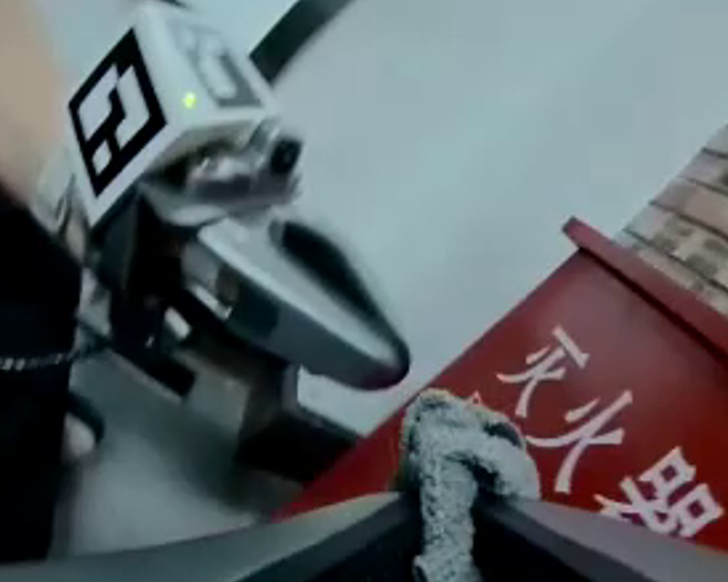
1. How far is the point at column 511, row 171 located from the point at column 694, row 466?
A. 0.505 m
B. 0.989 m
A. 0.505 m
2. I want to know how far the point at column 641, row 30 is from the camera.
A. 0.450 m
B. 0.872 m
A. 0.450 m
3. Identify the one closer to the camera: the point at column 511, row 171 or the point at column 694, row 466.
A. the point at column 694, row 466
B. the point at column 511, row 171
A. the point at column 694, row 466
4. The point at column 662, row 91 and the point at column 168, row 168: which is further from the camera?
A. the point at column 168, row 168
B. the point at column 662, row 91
B. the point at column 662, row 91
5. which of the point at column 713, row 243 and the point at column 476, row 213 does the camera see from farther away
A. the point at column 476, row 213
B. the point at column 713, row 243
A. the point at column 476, row 213
